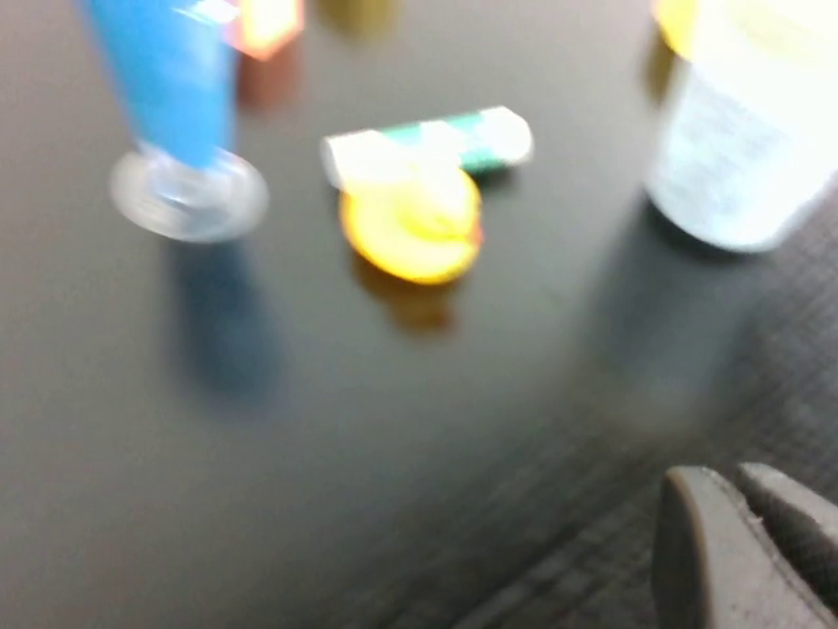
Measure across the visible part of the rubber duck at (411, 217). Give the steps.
True size ≈ 4.1 cm
Endpoints: (411, 168), (411, 281)
Size in the image = 281 - 168 = 113 px
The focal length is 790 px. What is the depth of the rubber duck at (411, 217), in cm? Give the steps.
Distance from the camera = focal length * true size / size in the image = 790 * 4.1 / 113 = 28.7 cm
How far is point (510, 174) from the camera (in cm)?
35.3
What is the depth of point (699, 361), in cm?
29.9
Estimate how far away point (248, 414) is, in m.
0.264
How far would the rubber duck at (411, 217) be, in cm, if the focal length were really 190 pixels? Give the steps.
Distance from the camera = focal length * true size / size in the image = 190 * 4.1 / 113 = 6.9 cm
